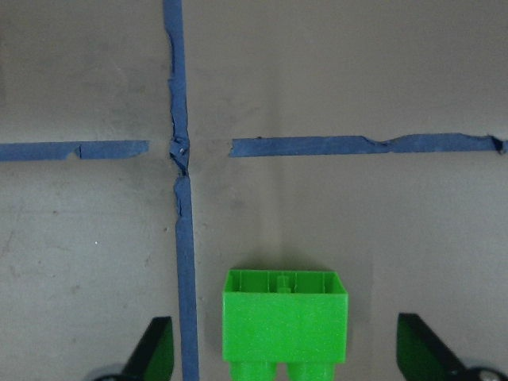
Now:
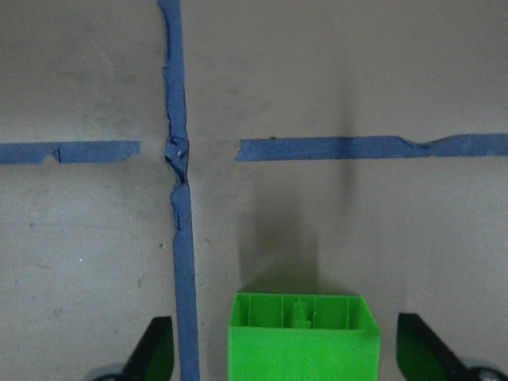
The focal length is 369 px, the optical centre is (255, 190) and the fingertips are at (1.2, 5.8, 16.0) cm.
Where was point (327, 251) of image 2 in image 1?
[305, 233]
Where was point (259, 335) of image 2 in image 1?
[248, 299]
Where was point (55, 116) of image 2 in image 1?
[77, 119]
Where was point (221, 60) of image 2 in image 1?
[217, 74]
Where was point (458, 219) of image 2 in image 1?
[413, 205]
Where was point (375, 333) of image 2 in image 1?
[343, 296]
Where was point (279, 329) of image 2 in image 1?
[264, 293]
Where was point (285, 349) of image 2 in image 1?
[269, 310]
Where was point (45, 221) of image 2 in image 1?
[67, 209]
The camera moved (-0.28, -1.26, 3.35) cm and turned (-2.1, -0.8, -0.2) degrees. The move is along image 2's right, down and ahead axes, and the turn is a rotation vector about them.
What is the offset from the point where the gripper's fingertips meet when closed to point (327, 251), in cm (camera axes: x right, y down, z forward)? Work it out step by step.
In image 1: (305, 233)
Lens distortion: small
Corrected for the turn = (305, 233) rotated by (2.1, 0.8, 0.2) degrees = (310, 220)
Disparity in y = 220 - 251 = -31 px
Pixels from centre = 220 - 190 = 30 px
Depth = (focal length · move down - pixels from centre · move ahead) / disparity = (369 · (-1.26) - 30 · 3.35) / (-31) = (-464.94 - 100.5) / (-31) = -565.44 / (-31) = 18.2 cm
Right of the camera = (x - centre x) · depth / focal length = (327 - 255) · 18.2 / 369 = 3.6 cm
Down from the camera = (y - centre y) · depth / focal length = (251 - 190) · 18.2 / 369 = 3.0 cm
Offset = (right, down, depth) - fingertips = (3.6, 3.0, 18.2) - (1.2, 5.8, 16.0) = (2.4, -2.8, 2.2) cm
Between the fingers? no
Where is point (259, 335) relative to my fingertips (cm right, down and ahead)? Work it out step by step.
In image 1: (248, 299)
Lens distortion: small
Corrected for the turn = (248, 299) rotated by (2.1, 0.8, 0.2) degrees = (253, 284)
Disparity in y = 284 - 335 = -51 px
Pixels from centre = 284 - 190 = 94 px
Depth = (focal length · move down - pixels from centre · move ahead) / disparity = (369 · (-1.26) - 94 · 3.35) / (-51) = (-464.94 - 314.9) / (-51) = -779.84 / (-51) = 15.3 cm
Right of the camera = (x - centre x) · depth / focal length = (259 - 255) · 15.3 / 369 = 0.2 cm
Down from the camera = (y - centre y) · depth / focal length = (335 - 190) · 15.3 / 369 = 6.0 cm
Offset = (right, down, depth) - fingertips = (0.2, 6.0, 15.3) - (1.2, 5.8, 16.0) = (-1.0, 0.2, -0.7) cm
Between the fingers? yes
